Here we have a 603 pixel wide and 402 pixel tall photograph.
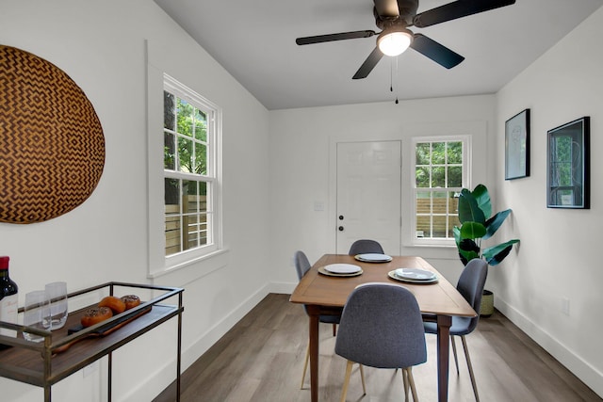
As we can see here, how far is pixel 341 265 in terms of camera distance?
2312mm

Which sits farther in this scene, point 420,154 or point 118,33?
point 420,154

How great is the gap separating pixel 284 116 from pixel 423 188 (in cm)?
213

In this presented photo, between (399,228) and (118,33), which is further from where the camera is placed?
(399,228)

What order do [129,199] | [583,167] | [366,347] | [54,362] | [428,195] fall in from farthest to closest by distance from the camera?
[428,195] > [583,167] > [129,199] > [366,347] > [54,362]

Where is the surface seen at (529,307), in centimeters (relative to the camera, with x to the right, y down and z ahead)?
(219, 103, 298)

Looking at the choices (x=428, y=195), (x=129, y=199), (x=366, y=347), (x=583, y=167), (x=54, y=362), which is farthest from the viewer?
(x=428, y=195)

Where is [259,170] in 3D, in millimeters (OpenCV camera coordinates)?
(-545, -392, 4027)

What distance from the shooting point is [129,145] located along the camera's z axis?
71.8 inches

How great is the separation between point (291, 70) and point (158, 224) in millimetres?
1960

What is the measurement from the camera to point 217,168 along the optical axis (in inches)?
117

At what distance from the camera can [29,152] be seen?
1.22m

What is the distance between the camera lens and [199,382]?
7.19ft

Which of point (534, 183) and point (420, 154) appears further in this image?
point (420, 154)

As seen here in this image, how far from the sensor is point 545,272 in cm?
273

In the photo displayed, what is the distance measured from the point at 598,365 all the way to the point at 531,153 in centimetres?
180

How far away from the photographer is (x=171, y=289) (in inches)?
62.2

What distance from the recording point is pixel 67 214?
4.75 feet

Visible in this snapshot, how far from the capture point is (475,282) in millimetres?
2006

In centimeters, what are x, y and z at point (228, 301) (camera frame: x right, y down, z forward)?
(-73, 101, 311)

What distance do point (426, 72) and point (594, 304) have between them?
92.6 inches

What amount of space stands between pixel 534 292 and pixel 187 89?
3.56 meters

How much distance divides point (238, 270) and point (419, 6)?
112 inches
